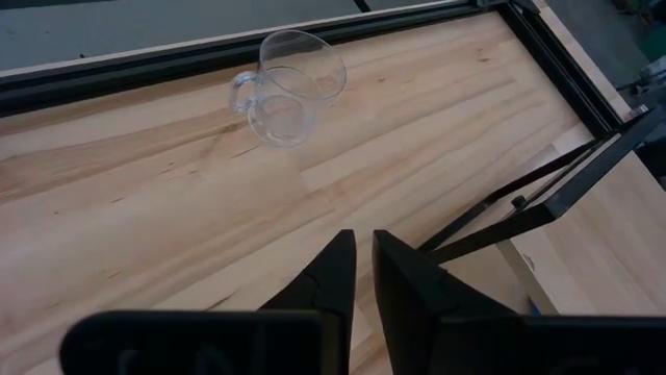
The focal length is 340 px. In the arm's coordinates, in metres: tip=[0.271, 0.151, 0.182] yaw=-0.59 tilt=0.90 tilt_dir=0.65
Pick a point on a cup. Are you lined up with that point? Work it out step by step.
Cup: at (299, 77)
Where the gripper would land if lowered vertically: (257, 320)
Gap right in the picture ≈ 0.011 m
Gap up in the picture ≈ 0.225 m
Picture right, in the arm's axes = (cos(yaw), sin(yaw)) = (cos(-0.59), sin(-0.59)) = (0.831, -0.556)
Picture up, in the arm's axes = (-sin(yaw), cos(yaw)) = (0.556, 0.831)
Move = gap right * picture right + gap up * picture up = 0.011 * (0.831, -0.556) + 0.225 * (0.556, 0.831) = (0.134, 0.181) m
New position = tip + move = (0.271, 0.151) + (0.134, 0.181) = (0.405, 0.332) m
Length of the move = sqrt(0.134^2 + 0.181^2) = 0.225 m
Lined up (within 0.02 m)? 0.225 >= 0.02, so no
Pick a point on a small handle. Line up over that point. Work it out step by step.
Small handle: at (246, 77)
Where the gripper would land if lowered vertically: (257, 320)
Gap right in the picture ≈ -0.042 m
Gap up in the picture ≈ 0.160 m
Picture right, in the arm's axes = (cos(yaw), sin(yaw)) = (cos(-0.59), sin(-0.59)) = (0.831, -0.556)
Picture up, in the arm's axes = (-sin(yaw), cos(yaw)) = (0.556, 0.831)
Move = gap right * picture right + gap up * picture up = -0.042 * (0.831, -0.556) + 0.160 * (0.556, 0.831) = (0.054, 0.156) m
New position = tip + move = (0.271, 0.151) + (0.054, 0.156) = (0.325, 0.307) m
Length of the move = sqrt(0.054^2 + 0.156^2) = 0.165 m
Lined up before the move (within 0.02 m)? 0.165 >= 0.02, so no
